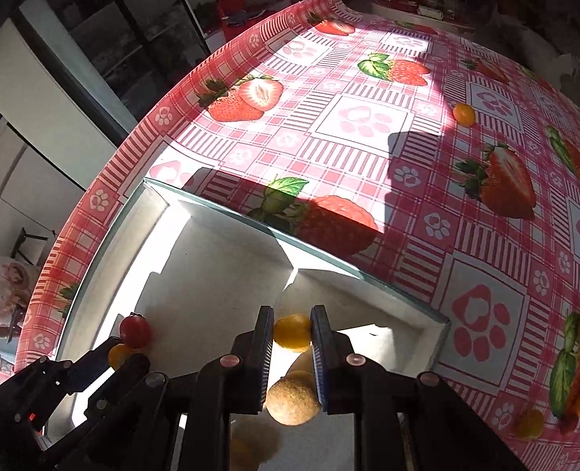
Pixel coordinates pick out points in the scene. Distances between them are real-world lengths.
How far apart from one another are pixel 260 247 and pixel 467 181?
15.4cm

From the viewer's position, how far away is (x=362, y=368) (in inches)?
2.66

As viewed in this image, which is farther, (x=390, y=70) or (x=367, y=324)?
(x=390, y=70)

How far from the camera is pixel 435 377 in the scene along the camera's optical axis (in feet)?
0.20

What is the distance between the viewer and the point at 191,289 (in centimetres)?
14.6

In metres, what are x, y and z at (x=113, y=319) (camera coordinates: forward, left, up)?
(0.148, 0.139, -0.064)

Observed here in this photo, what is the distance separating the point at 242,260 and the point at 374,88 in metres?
0.21

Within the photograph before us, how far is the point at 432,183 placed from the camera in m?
0.15

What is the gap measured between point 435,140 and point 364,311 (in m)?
0.15

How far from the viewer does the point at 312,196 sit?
161mm

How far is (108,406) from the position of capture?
0.08 m

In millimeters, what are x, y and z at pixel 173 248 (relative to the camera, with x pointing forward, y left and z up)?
(162, 83, -8)

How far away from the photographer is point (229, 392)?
0.204 feet

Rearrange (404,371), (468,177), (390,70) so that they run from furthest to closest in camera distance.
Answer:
(390,70), (468,177), (404,371)

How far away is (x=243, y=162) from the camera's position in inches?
7.40

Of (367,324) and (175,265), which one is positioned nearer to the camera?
(367,324)

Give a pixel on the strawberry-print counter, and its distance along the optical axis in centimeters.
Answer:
(360,119), 18.6 centimeters

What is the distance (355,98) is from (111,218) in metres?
0.24
